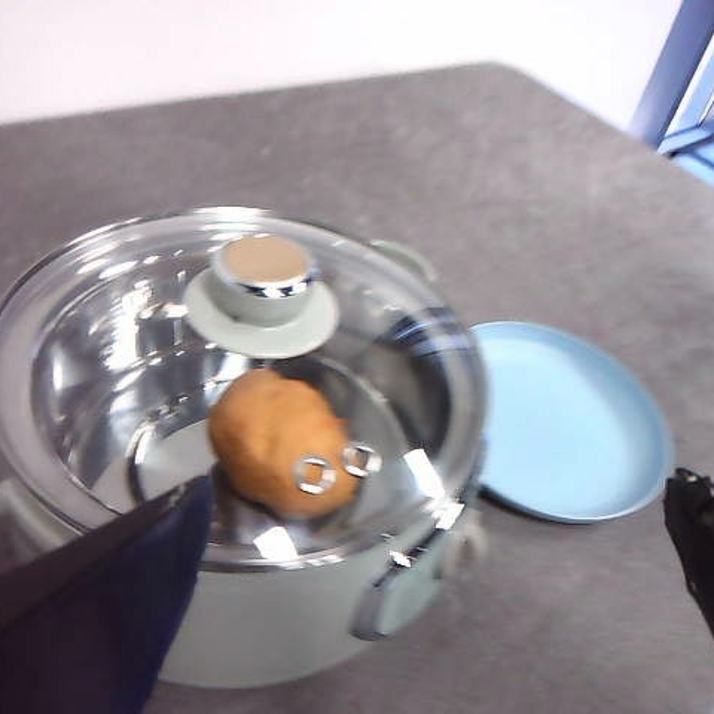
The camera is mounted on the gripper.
narrower than 8.7 centimetres, the orange-brown potato? Write 1 for yes and 0 for no.

1

Order the plate at 582,452 and the orange-brown potato by distance to the camera: which is closest?

The orange-brown potato.

I want to know how far the lid at 131,319 is from the camera. [centimeters] Spell it out.

Thirty-nine centimetres.

